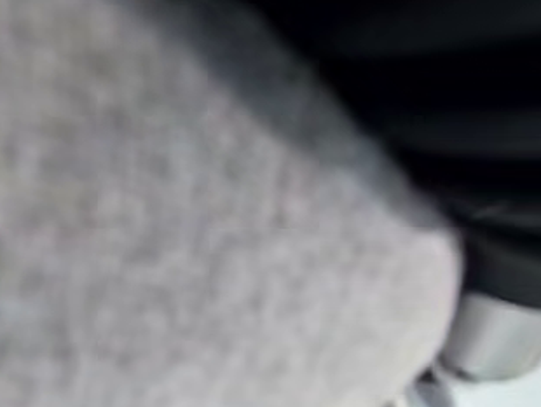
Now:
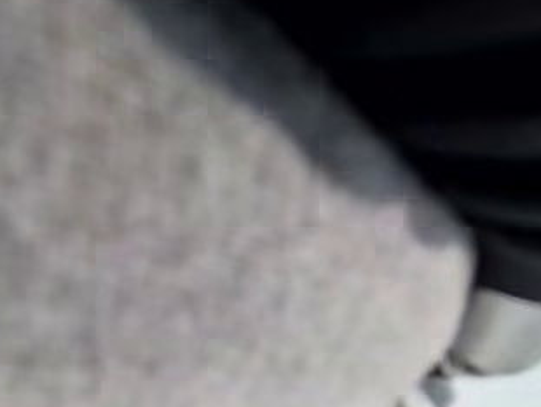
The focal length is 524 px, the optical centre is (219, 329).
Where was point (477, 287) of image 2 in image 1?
on the gripper
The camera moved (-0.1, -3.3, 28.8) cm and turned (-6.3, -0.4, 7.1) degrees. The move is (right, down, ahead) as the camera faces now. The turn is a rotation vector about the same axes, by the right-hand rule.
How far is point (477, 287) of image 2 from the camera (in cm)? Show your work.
In image 1: it moves with the camera, so can't triangulate
Estimated depth ≈ 8.7 cm
